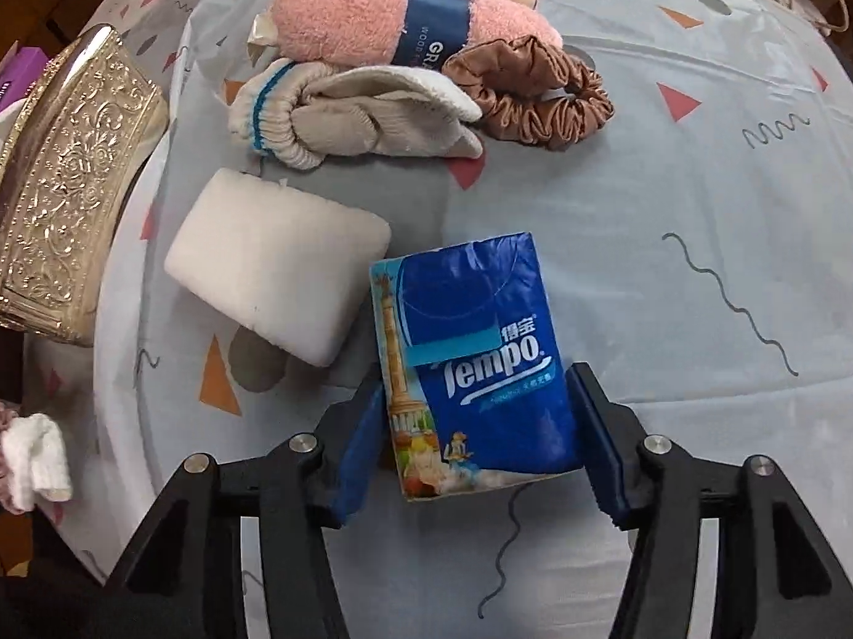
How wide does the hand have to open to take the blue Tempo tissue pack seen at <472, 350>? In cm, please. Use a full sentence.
Measured across, the blue Tempo tissue pack seen at <472, 350> comes to 4.9 cm.
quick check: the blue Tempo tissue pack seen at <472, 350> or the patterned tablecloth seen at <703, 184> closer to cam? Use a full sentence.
Between the blue Tempo tissue pack seen at <472, 350> and the patterned tablecloth seen at <703, 184>, the one that comes first in depth is the blue Tempo tissue pack.
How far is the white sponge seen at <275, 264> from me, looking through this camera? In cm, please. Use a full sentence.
Relative to the camera, the white sponge seen at <275, 264> sits at a depth of 12.6 cm.
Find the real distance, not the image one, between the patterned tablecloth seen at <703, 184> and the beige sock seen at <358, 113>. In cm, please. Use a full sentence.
As the crow flies, the patterned tablecloth seen at <703, 184> to the beige sock seen at <358, 113> is 15.1 cm.
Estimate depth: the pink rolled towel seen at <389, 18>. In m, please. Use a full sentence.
The depth of the pink rolled towel seen at <389, 18> is 0.118 m.
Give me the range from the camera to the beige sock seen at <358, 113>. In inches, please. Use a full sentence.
The beige sock seen at <358, 113> appears at a camera distance of 4.9 in.
